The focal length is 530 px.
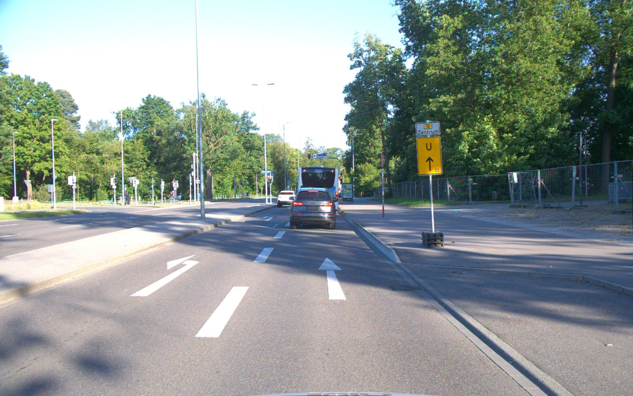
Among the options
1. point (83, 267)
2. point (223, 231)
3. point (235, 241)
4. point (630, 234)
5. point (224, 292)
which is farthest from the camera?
point (223, 231)

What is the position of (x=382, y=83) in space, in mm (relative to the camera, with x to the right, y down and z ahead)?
(7445, -13017, 65400)

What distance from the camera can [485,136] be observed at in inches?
1642

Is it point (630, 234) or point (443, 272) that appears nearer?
point (443, 272)

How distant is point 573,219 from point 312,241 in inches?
382

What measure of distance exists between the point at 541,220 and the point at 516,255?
30.0 ft

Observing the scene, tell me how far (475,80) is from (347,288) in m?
40.9

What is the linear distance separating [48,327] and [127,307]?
1136mm

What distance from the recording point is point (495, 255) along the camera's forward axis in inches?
448

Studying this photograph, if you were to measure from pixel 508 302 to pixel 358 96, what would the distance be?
6126 cm

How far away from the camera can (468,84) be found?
4506 cm

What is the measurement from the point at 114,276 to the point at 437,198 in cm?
3821

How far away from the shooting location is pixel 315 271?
10226 mm

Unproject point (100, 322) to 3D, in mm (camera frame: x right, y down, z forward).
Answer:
(-2558, 1404, 6162)

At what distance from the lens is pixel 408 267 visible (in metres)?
11.0

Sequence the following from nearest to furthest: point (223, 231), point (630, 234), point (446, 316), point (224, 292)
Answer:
point (446, 316), point (224, 292), point (630, 234), point (223, 231)

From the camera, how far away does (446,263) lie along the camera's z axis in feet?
35.9

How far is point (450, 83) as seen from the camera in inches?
1836

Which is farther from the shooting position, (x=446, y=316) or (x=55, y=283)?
(x=55, y=283)

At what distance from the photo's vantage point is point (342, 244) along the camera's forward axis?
1569 cm

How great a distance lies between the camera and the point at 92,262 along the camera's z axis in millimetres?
10188

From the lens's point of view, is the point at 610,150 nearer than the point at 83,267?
No

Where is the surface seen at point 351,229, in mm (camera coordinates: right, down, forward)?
(1212, 1345, 21853)
